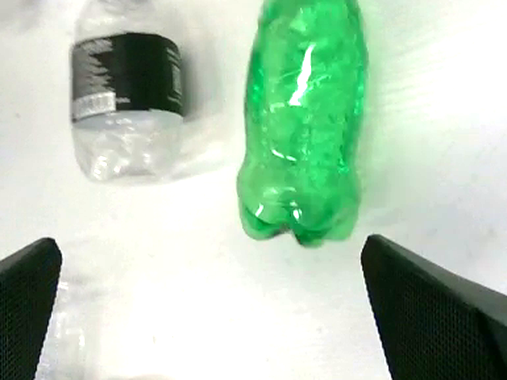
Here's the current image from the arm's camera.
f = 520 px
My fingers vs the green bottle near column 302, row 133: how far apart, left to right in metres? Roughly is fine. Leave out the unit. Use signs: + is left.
-0.04
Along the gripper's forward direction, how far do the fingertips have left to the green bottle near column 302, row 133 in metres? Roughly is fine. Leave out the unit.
0.08
